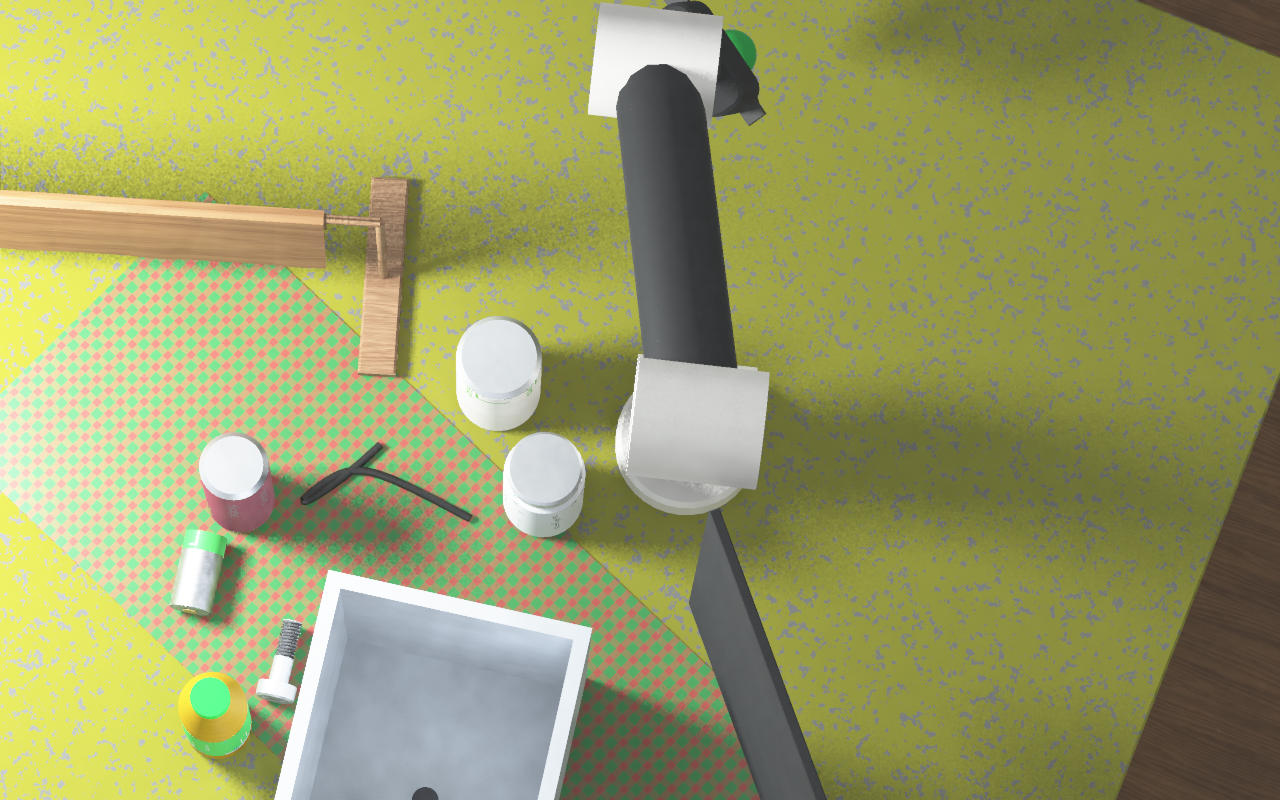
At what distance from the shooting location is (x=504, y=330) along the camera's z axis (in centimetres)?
411.0

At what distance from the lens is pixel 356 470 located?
4.20 meters

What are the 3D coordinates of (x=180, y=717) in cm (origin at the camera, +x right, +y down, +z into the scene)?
(-34.9, 24.1, 406.3)

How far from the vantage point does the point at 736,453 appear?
3.74 m

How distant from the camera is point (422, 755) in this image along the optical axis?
4155 mm

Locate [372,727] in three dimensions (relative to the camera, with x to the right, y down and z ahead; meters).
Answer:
(-0.208, 0.254, 4.159)

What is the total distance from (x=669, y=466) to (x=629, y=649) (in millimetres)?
457

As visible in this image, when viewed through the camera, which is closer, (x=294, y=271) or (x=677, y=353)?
(x=677, y=353)

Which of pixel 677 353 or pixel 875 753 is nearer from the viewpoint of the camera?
pixel 677 353

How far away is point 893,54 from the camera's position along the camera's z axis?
4.29 metres

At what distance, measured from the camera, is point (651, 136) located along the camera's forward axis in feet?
12.82

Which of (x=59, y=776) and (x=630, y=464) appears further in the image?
(x=59, y=776)

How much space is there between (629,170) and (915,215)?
1.399 ft

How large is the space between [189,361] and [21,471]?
158 millimetres

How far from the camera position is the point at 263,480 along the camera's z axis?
13.348ft

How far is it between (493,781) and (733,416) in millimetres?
535

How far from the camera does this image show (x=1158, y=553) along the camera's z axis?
13.820ft
